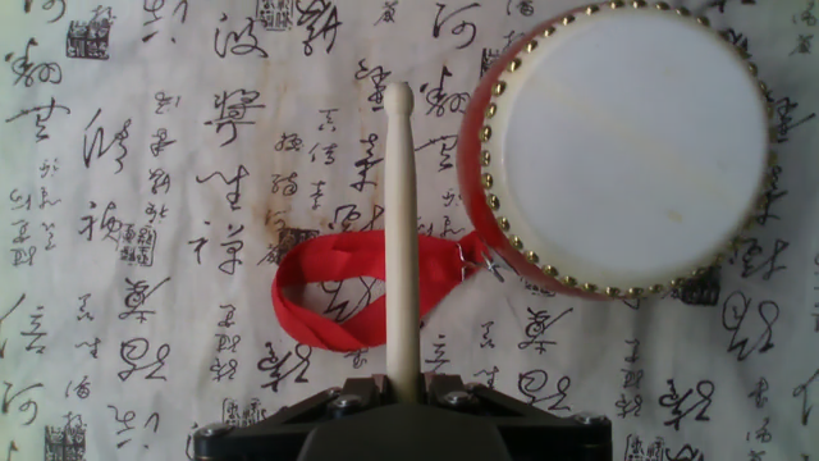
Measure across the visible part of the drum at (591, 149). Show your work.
Real size ≈ 17.1 cm
Edges: (457, 153), (767, 145)
Size in pixels = √((767 - 457)² + (153 - 145)²) = 310 px
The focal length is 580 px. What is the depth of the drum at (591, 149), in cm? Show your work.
Depth = focal length · real size / size in pixels = 580 · 17.1 / 310 = 32.0 cm
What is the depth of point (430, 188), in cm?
43.2
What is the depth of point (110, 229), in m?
0.437
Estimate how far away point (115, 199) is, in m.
0.436
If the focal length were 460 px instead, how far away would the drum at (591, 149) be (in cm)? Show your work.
Depth = focal length · real size / size in pixels = 460 · 17.1 / 310 = 25.4 cm
